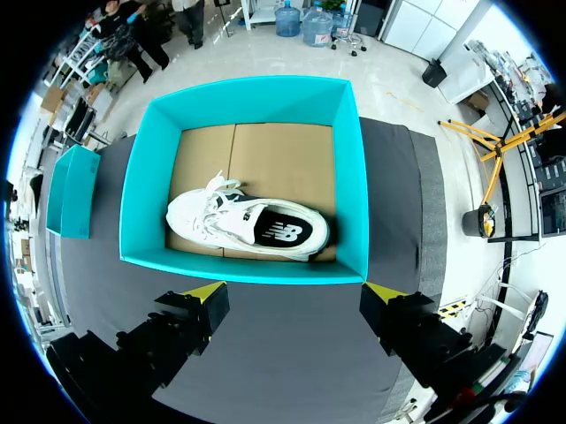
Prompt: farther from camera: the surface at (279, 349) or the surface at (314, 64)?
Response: The surface at (314, 64)

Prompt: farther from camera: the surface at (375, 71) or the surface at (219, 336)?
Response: The surface at (375, 71)

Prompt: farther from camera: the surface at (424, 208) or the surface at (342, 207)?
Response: The surface at (424, 208)

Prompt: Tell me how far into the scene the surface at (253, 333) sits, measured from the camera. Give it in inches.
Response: Approximately 12.6 inches

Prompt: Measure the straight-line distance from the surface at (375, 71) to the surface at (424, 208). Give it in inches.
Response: Approximately 70.2 inches

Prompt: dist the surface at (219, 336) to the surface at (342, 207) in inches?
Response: Approximately 14.4 inches

